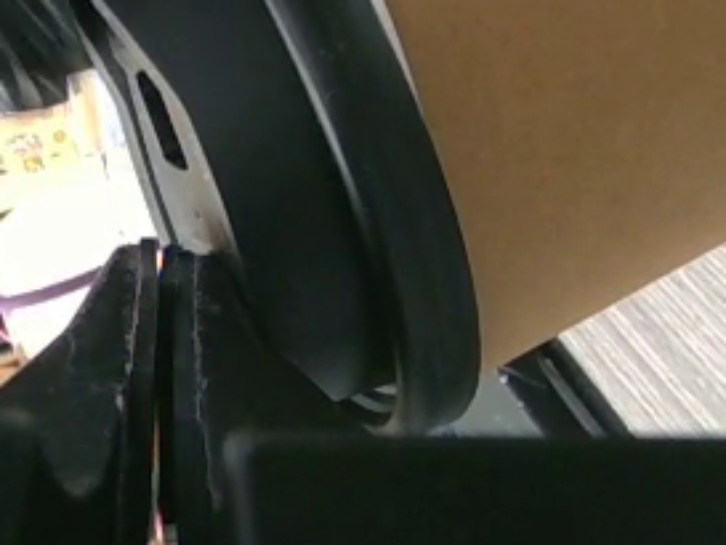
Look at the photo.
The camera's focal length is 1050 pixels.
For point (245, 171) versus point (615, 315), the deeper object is point (615, 315).
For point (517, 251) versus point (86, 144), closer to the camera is point (517, 251).
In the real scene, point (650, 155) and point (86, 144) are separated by 93.0 centimeters, point to point.
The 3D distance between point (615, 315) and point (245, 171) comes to 17.2 centimeters.
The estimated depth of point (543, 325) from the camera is 12.9 centimeters.
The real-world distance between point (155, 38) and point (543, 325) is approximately 5.7 centimeters.
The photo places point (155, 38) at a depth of 11.1 centimeters.
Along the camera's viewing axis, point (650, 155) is 12.3 centimeters out.
